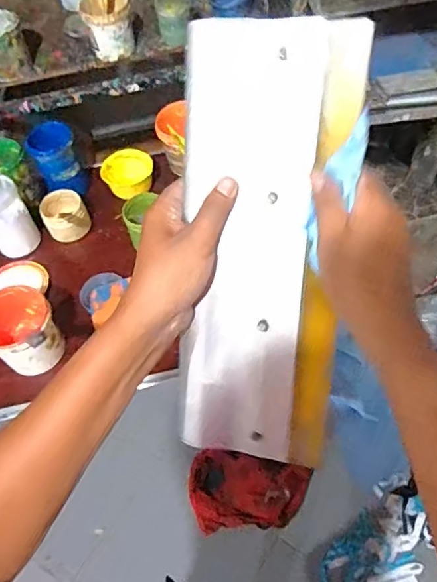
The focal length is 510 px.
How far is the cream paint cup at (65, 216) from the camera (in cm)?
110.7
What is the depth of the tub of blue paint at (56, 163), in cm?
113.3
